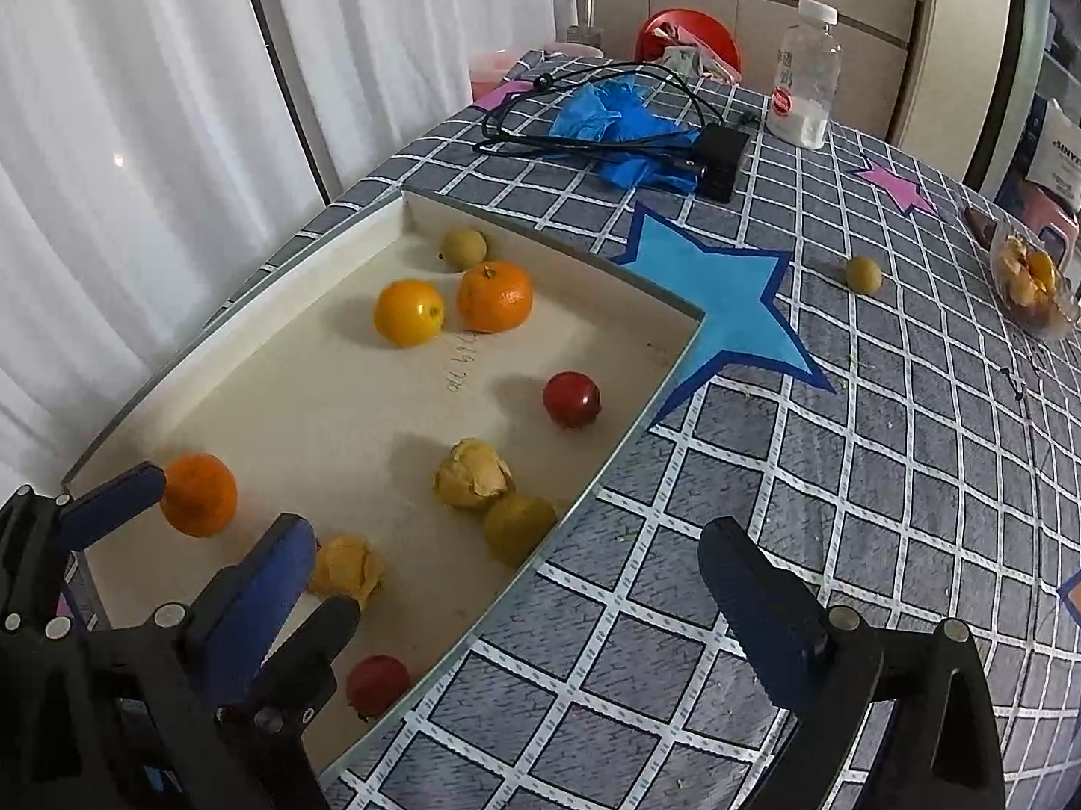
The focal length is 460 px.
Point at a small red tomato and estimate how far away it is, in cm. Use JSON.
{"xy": [572, 395], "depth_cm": 18.7}
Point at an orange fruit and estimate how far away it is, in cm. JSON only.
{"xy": [410, 311], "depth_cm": 22.0}
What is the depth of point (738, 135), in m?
0.28
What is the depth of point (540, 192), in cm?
31.4
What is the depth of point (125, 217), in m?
0.40
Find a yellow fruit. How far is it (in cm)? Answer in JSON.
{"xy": [518, 520], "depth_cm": 15.6}
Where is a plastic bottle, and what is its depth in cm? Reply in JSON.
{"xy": [808, 58], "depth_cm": 27.9}
